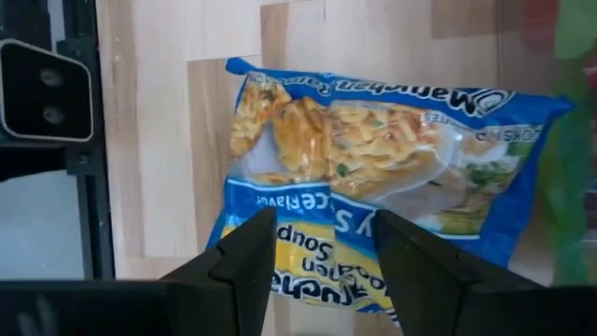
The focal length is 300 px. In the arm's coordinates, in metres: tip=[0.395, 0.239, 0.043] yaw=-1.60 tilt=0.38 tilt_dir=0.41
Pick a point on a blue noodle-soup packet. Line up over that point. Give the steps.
Blue noodle-soup packet: pixel (374, 177)
Where the gripper would land: (329, 218)
Offset right in the picture ≈ 0.017 m
Offset up in the picture ≈ 0.015 m
Picture right, in the arm's axes = (cos(yaw), sin(yaw)) = (cos(-1.60), sin(-1.60)) = (-0.029, -1.000)
Picture up, in the arm's axes = (-sin(yaw), cos(yaw)) = (1.000, -0.029)
Move = offset right * picture right + offset up * picture up = 0.017 * (-0.029, -1.000) + 0.015 * (1.000, -0.029) = (0.015, -0.017) m
New position = tip + move = (0.395, 0.239) + (0.015, -0.017) = (0.410, 0.222) m
Length of the move = sqrt(0.015^2 + (-0.017)^2) = 0.023 m
Lined up to begin with (within 0.02 m)? 0.023 >= 0.02, so no
